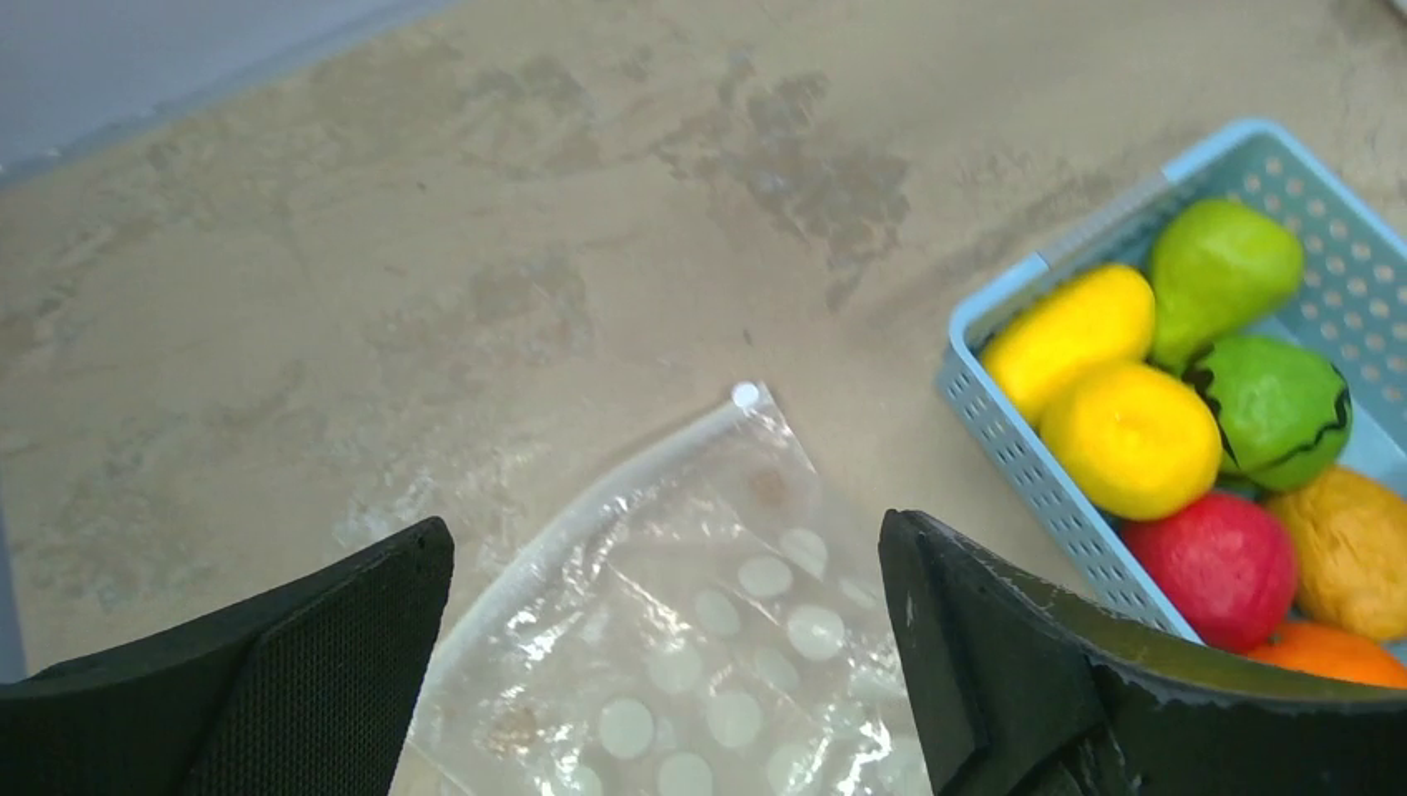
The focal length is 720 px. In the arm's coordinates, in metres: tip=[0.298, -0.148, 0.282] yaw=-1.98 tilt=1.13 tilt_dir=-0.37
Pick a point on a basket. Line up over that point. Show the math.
Basket: pixel (1253, 166)
Where the gripper would land: (735, 579)
Gap right in the image ≈ 0.284 m
Gap up in the image ≈ 0.212 m
Image right, in the arm's axes = (cos(yaw), sin(yaw)) = (cos(-1.98), sin(-1.98)) = (-0.398, -0.917)
Image up, in the arm's axes = (-sin(yaw), cos(yaw)) = (0.917, -0.398)
Move = gap right * image right + gap up * image up = 0.284 * (-0.398, -0.917) + 0.212 * (0.917, -0.398) = (0.081, -0.345) m
Goal = tip + move = (0.298, -0.148) + (0.081, -0.345) = (0.379, -0.493) m
Distance to move = sqrt(0.081^2 + (-0.345)^2) = 0.354 m
Lined up before moving (within 0.02 m)? 0.354 >= 0.02, so no
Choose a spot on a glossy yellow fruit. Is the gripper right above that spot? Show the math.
Glossy yellow fruit: pixel (1130, 438)
Where the gripper would land: (735, 579)
Gap right in the image ≈ 0.185 m
Gap up in the image ≈ 0.058 m
Image right, in the arm's axes = (cos(yaw), sin(yaw)) = (cos(-1.98), sin(-1.98)) = (-0.398, -0.917)
Image up, in the arm's axes = (-sin(yaw), cos(yaw)) = (0.917, -0.398)
Move = gap right * image right + gap up * image up = 0.185 * (-0.398, -0.917) + 0.058 * (0.917, -0.398) = (-0.020, -0.193) m
Goal = tip + move = (0.298, -0.148) + (-0.020, -0.193) = (0.278, -0.341) m
Distance to move = sqrt((-0.020)^2 + (-0.193)^2) = 0.194 m
Lined up (within 0.02 m)? 0.194 >= 0.02, so no
